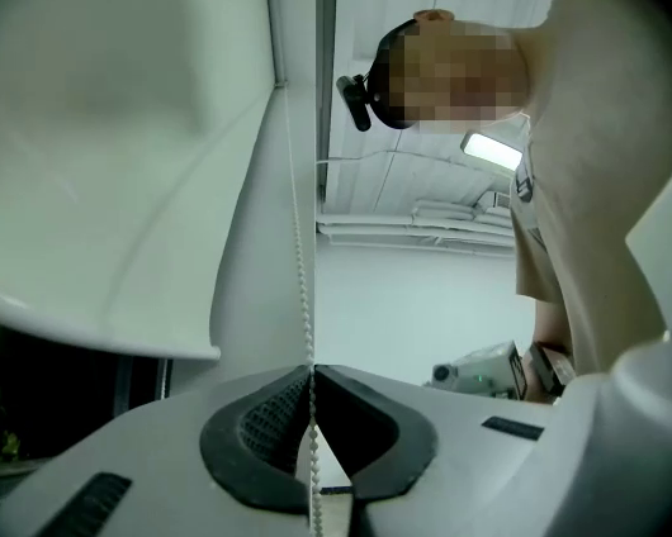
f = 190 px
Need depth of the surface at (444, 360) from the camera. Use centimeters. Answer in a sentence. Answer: Relative to the camera, the surface at (444, 360) sits at a depth of 178.4 cm.
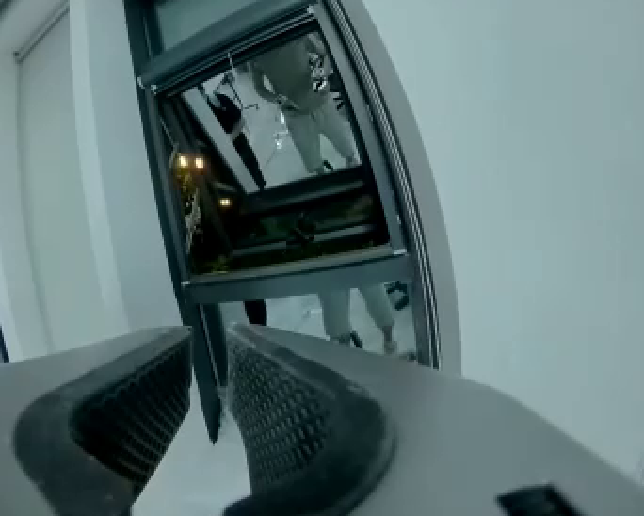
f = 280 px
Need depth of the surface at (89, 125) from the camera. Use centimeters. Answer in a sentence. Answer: Relative to the camera, the surface at (89, 125) sits at a depth of 56.3 cm.
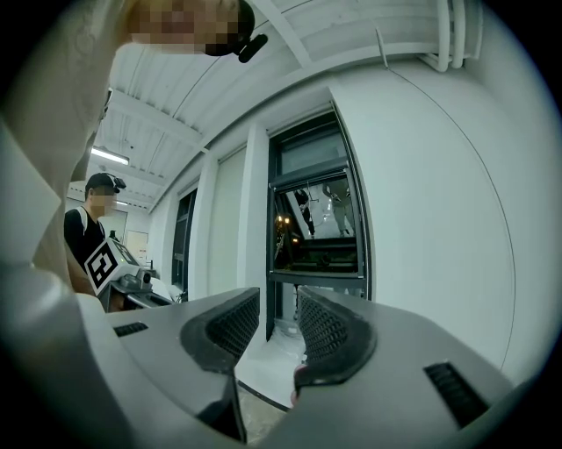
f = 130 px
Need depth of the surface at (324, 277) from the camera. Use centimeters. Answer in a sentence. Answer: Relative to the camera, the surface at (324, 277) sits at a depth of 84.4 cm.
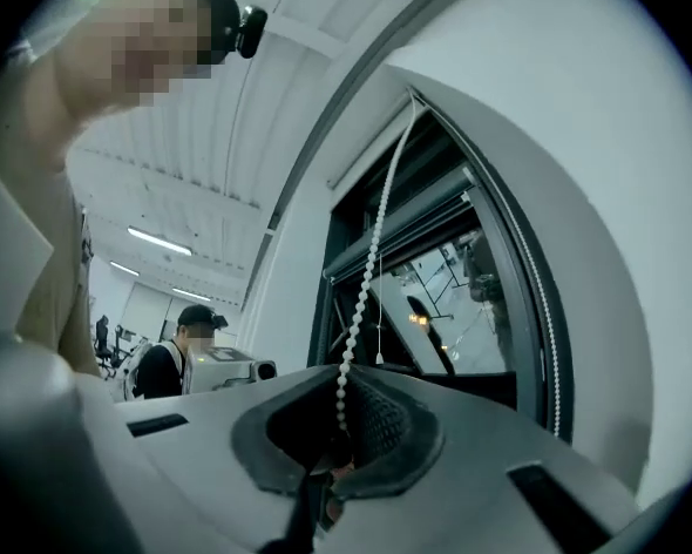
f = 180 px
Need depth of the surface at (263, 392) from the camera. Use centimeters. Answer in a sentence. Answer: Relative to the camera, the surface at (263, 392) sits at a depth of 6.6 cm.
